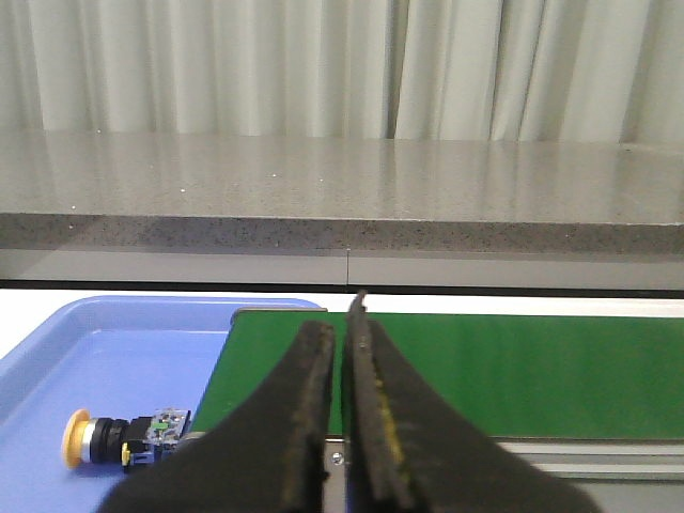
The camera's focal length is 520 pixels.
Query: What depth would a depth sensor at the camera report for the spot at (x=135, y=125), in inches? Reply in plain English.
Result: The spot at (x=135, y=125) sits about 45.3 in away.
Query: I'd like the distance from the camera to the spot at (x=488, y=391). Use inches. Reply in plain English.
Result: About 13.4 in from the camera.
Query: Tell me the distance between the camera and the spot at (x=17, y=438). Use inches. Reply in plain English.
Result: Looks like 15.1 in.
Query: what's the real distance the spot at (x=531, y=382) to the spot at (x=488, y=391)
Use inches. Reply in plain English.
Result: Around 1.3 in, point to point.
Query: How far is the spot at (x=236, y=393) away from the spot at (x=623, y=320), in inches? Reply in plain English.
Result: It comes to 12.5 in.
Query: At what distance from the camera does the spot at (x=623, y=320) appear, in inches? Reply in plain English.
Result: Maybe 17.2 in.
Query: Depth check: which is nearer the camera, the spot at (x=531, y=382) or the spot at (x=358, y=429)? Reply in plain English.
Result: The spot at (x=358, y=429) is closest.
